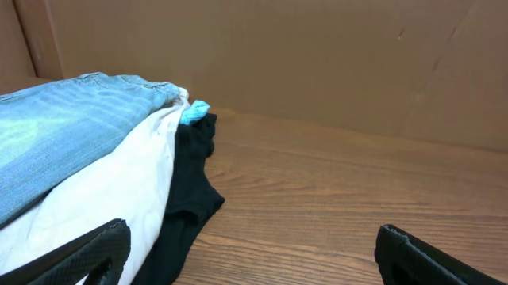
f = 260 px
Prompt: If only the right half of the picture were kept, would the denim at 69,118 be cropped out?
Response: Yes.

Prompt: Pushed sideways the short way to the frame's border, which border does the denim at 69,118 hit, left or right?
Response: Left.

